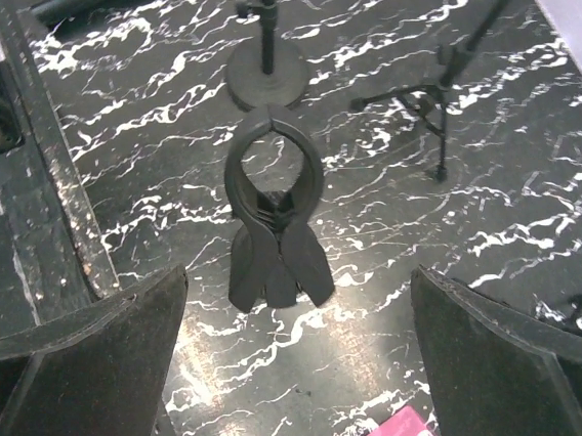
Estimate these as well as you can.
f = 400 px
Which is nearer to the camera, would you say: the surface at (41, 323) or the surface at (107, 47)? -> The surface at (41, 323)
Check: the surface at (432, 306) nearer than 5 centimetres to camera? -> No
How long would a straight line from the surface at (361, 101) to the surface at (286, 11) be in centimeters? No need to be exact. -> Roughly 18 centimetres
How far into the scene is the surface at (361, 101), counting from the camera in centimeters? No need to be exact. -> Roughly 53 centimetres
